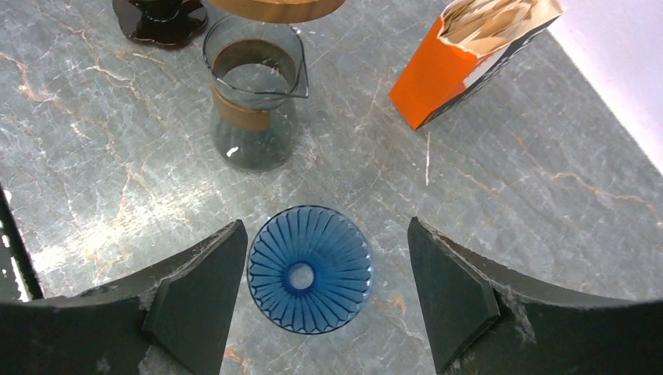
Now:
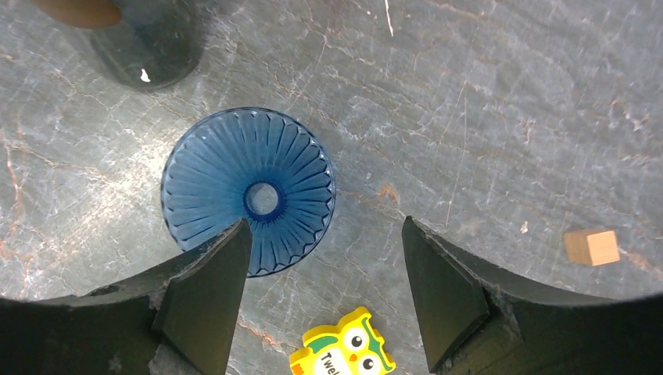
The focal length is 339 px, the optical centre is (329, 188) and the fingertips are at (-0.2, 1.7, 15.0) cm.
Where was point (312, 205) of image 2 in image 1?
[347, 292]
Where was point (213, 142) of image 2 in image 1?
[282, 221]
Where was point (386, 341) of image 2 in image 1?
out of view
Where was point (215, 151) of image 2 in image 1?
[280, 228]
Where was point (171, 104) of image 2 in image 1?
[256, 183]
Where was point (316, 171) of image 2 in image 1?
[359, 267]
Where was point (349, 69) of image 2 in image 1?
[391, 199]
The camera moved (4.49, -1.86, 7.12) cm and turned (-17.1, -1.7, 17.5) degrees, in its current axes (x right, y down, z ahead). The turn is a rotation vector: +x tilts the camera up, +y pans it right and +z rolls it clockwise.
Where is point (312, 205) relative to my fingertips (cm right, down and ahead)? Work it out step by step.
In image 1: (347, 292)
Lens distortion: small
With the camera's turn undone = (347, 292) rotated by (17.1, 1.7, -17.5) degrees = (370, 178)
Disparity in x = 370 − 312 = 58 px
Pixels from centre = 370 − 329 = 41 px
Depth = (focal length × move right − pixels from centre × move ahead) / disparity = (339 × 4.49 − 41 × 7.12) / 58 = (1522.11 − 291.92) / 58 = 1230.19 / 58 = 21.2 cm
Right of the camera = (x − centre x) × depth / focal length = (312 − 329) × 21.2 / 339 = -1.1 cm
Down from the camera = (y − centre y) × depth / focal length = (205 − 188) × 21.2 / 339 = 1.1 cm
Offset = (right, down, depth) − fingertips = (-1.1, 1.1, 21.2) − (-0.2, 1.7, 15.0) = (-0.9, -0.6, 6.2) cm
Between the fingers? no
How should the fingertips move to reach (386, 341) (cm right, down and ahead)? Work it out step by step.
In image 1: out of view, so can't triangulate
Estimated depth ≈ 27.0 cm
Right of the camera = (x − centre x) × depth / focal length = (386 − 329) × 27.0 / 339 = 4.5 cm
Down from the camera = (y − centre y) × depth / focal length = (341 − 188) × 27.0 / 339 = 12.2 cm
Offset = (right, down, depth) − fingertips = (4.5, 12.2, 27.0) − (-0.2, 1.7, 15.0) = (4.7, 10.5, 12.0) cm
Between the fingers? no
